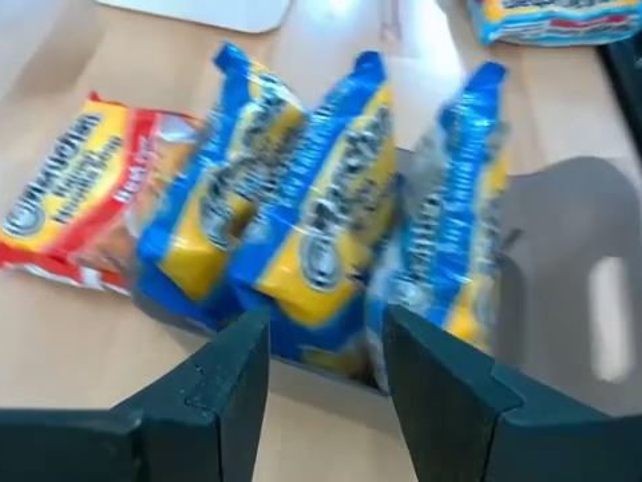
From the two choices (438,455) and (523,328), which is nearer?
(438,455)

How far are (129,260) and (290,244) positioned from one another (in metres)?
0.113

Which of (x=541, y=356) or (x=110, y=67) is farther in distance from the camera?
(x=110, y=67)

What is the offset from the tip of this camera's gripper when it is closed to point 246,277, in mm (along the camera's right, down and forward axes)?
(-24, -9, 26)

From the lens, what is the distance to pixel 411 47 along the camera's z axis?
14.91 inches

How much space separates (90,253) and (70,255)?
0.010 meters

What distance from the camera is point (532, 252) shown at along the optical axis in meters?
0.278

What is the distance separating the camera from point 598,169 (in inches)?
12.70

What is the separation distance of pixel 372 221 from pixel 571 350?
0.480ft

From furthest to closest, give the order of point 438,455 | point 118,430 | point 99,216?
1. point 99,216
2. point 438,455
3. point 118,430

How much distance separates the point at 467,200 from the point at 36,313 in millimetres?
224

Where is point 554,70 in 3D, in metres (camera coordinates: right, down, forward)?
(0.194, -0.143, 0.379)

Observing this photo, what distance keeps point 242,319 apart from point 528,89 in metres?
0.354

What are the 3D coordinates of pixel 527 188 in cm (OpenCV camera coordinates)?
(13.9, -3.6, 30.6)

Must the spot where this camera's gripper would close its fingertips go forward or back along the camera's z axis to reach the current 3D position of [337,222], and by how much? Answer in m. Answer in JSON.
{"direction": "forward", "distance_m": 0.054}

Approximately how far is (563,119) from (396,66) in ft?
0.442

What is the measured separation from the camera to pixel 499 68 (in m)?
0.191

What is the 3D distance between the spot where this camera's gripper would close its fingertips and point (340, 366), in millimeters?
71

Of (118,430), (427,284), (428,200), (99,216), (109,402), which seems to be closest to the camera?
(118,430)

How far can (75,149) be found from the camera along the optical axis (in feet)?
0.828

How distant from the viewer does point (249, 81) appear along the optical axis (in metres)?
0.187

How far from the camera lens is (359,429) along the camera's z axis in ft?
0.697

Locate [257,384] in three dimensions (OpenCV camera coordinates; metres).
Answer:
(-0.012, 0.028, 0.083)

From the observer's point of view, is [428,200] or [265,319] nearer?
[265,319]

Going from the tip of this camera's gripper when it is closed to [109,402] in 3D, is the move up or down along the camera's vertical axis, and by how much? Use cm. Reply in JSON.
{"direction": "down", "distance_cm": 6.0}

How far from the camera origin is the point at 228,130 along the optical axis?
171 mm

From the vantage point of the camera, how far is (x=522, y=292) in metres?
0.262
